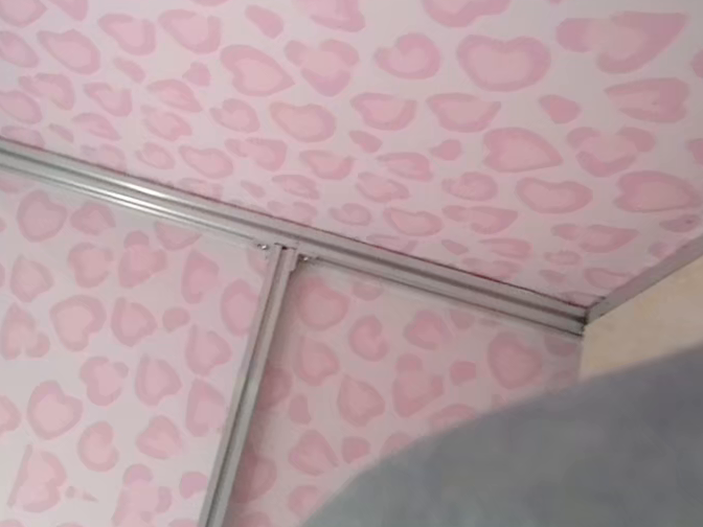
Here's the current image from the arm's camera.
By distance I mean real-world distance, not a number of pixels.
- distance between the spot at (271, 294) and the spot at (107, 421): 26.5 centimeters
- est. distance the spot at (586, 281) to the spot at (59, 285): 67.8 centimeters
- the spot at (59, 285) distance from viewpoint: 91.1 centimeters
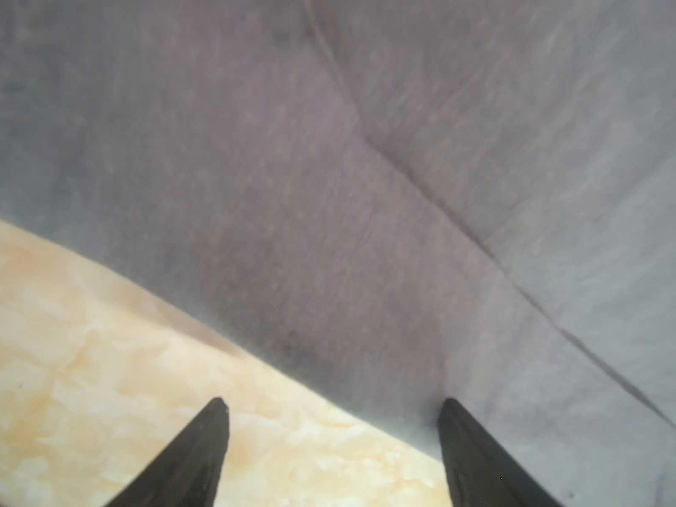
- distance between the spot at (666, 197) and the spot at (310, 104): 11.2 centimeters
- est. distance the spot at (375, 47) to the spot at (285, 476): 17.3 centimeters
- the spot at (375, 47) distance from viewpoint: 7.2 centimeters
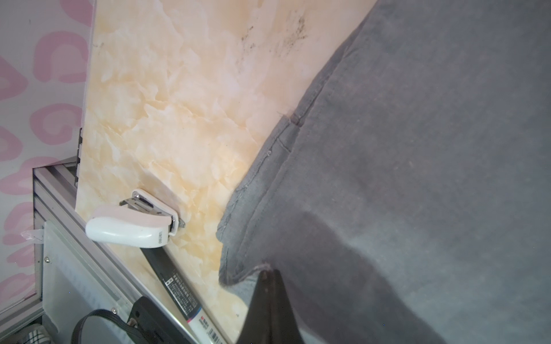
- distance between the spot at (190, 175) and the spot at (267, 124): 7.9 centimeters
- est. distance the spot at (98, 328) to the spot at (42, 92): 31.5 centimeters
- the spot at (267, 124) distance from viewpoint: 12.6 centimeters
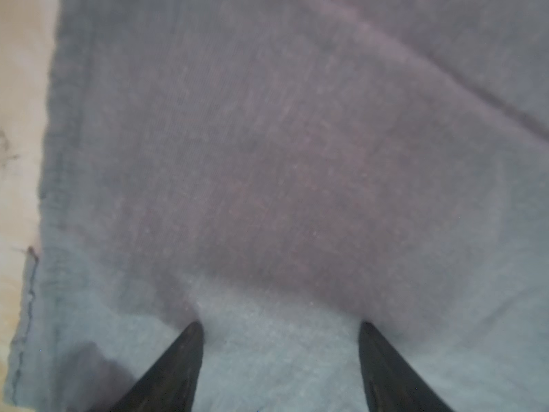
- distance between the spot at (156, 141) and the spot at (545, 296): 14.1 centimeters
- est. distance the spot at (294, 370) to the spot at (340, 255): 6.0 centimeters
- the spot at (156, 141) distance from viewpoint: 7.6 centimeters
